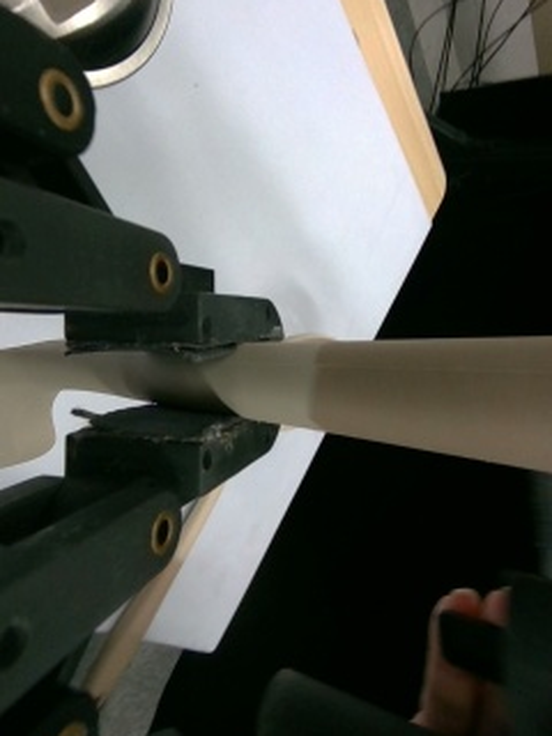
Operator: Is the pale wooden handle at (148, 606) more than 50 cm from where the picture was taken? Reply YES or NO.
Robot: NO
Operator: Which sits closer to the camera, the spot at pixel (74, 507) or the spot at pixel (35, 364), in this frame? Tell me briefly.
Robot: That's the spot at pixel (74, 507).
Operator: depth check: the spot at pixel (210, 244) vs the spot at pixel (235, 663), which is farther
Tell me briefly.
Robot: The spot at pixel (235, 663) is further.
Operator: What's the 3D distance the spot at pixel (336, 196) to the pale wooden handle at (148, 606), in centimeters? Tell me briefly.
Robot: Close to 37.4 cm.
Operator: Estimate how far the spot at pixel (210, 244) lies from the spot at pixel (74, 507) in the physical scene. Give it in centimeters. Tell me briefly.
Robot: Best guess: 31.4 cm.
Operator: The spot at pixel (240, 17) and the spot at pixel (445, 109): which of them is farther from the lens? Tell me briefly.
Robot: The spot at pixel (445, 109) sits farther back.
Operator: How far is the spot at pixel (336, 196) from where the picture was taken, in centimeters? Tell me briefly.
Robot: Roughly 45.3 cm from the viewpoint.
